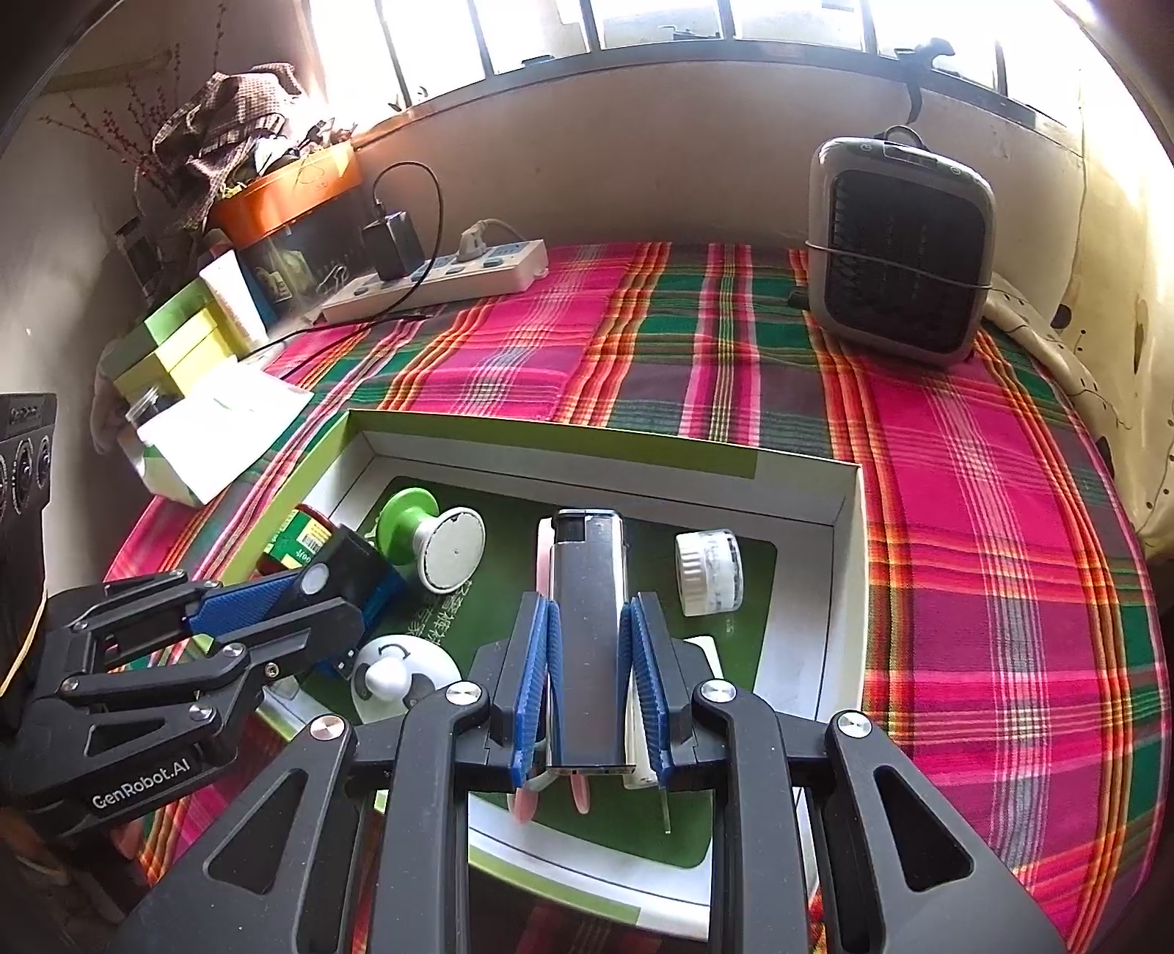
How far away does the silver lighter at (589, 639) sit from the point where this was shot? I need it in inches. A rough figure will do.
Roughly 5 inches
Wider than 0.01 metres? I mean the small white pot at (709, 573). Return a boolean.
True
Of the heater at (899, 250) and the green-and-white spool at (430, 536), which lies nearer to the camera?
The green-and-white spool
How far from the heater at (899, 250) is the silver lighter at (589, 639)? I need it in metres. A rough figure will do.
Roughly 0.25 metres
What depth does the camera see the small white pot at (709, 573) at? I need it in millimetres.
Roughly 130 millimetres
